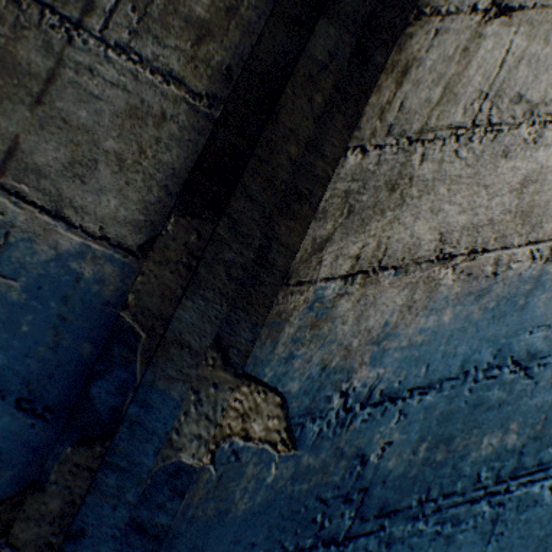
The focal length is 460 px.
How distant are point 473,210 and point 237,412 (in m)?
0.70

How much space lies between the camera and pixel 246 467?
0.95 meters

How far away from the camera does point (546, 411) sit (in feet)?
3.93

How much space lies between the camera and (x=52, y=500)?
78 centimetres

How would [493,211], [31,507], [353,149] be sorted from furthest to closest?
[493,211], [353,149], [31,507]

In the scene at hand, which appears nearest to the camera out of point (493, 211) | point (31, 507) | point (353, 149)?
point (31, 507)

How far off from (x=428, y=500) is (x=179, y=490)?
560 millimetres

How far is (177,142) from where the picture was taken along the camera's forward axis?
887 millimetres

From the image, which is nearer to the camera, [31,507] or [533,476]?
[31,507]

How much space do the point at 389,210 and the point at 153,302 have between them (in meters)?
0.55

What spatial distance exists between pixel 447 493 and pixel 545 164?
0.79 m

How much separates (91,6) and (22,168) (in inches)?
13.5

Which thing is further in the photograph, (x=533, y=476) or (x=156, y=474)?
(x=533, y=476)

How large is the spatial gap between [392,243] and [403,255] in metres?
0.04

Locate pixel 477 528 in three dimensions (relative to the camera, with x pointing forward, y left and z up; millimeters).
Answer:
(1137, -434, -557)

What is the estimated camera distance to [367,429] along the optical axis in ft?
3.41

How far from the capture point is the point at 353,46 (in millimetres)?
934

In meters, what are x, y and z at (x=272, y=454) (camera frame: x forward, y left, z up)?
(0.97, 0.01, -0.36)

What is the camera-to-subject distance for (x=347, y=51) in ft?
3.05

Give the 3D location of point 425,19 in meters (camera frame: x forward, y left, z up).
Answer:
(1.06, -0.32, 0.57)

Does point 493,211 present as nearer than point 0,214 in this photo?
No

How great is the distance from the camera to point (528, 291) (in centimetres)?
118

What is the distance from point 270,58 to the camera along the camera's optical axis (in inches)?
35.8
